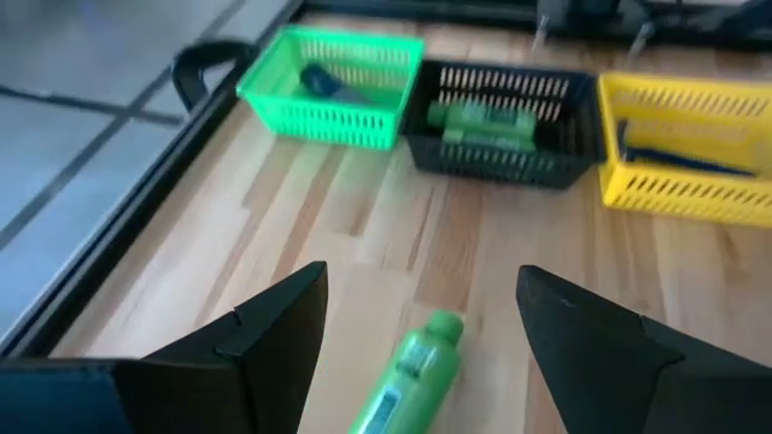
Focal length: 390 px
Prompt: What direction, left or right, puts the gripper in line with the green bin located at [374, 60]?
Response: left

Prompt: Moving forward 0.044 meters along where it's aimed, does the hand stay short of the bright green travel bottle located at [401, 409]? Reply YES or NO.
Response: YES

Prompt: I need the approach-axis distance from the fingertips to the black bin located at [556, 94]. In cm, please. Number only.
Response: 27.9

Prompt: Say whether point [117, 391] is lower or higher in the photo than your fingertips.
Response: lower

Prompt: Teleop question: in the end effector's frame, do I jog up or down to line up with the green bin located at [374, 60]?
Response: up

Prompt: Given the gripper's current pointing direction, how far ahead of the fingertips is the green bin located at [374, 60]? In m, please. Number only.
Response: 0.332

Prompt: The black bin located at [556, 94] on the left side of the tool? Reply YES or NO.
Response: NO

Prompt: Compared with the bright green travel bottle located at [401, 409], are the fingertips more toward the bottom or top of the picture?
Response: top

